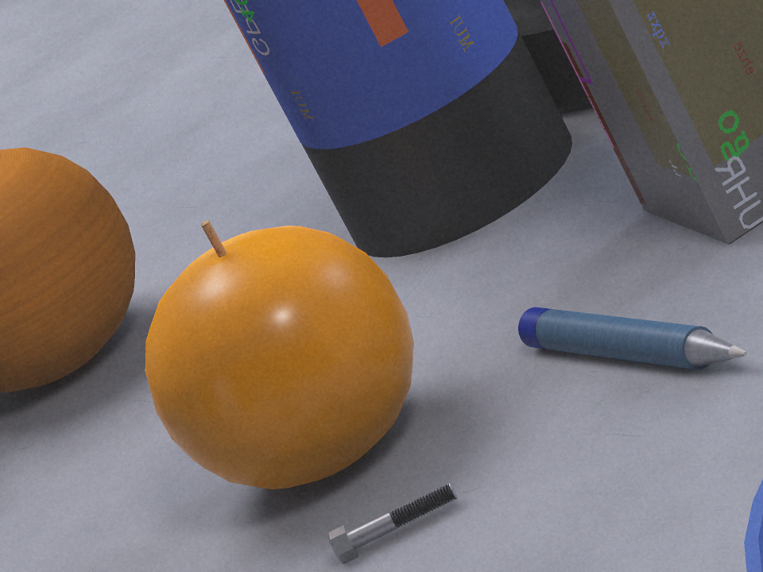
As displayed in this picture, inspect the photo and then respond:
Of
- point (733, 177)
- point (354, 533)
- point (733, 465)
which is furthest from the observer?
point (733, 177)

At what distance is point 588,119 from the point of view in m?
0.997

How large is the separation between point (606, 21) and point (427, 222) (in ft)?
0.436

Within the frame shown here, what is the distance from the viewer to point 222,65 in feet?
4.047

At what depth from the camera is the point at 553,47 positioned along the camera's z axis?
992 mm

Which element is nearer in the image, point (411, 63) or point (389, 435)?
point (389, 435)

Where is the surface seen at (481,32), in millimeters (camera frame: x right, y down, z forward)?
(30, -76, 950)

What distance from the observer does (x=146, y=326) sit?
3.348ft

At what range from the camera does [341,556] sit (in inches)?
31.56

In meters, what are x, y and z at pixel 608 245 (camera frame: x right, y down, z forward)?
(0.065, -0.011, 0.902)

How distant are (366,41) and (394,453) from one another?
5.76 inches

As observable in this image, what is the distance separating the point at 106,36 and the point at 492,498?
59.3 cm

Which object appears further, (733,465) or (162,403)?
(162,403)

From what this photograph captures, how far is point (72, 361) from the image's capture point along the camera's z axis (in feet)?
3.271

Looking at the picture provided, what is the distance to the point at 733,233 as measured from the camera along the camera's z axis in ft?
2.831

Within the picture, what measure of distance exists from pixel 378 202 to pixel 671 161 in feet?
0.413

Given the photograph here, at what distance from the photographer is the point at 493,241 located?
946 millimetres
